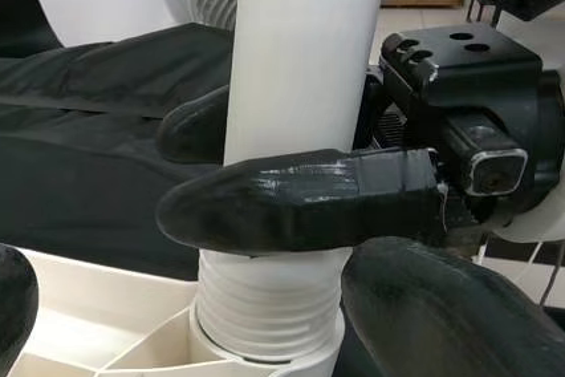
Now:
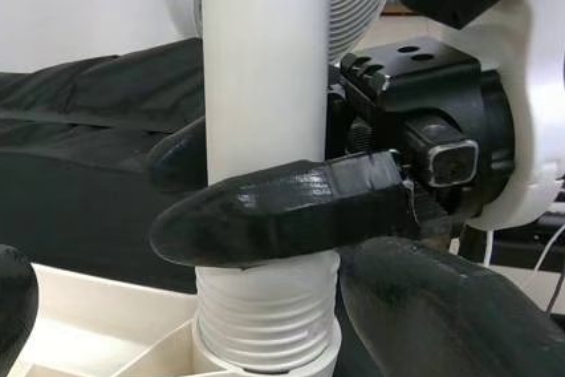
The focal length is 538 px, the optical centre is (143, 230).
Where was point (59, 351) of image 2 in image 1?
[50, 339]
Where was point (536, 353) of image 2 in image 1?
on the gripper
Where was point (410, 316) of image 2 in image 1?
on the gripper
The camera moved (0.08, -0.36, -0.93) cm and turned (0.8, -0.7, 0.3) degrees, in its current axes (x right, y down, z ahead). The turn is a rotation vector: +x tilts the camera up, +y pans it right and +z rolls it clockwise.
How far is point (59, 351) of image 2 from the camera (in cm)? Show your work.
Match in image 1: (50, 339)
Lens distortion: small
Without the rotation = (50, 339) rotated by (-0.8, 0.7, -0.3) degrees = (57, 347)
Shift in y = 347 - 351 = -4 px, too small to triangulate
Estimated depth ~ 24.1 cm
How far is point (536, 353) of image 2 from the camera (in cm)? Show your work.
Match in image 1: it moves with the camera, so can't triangulate
Estimated depth ~ 6.0 cm
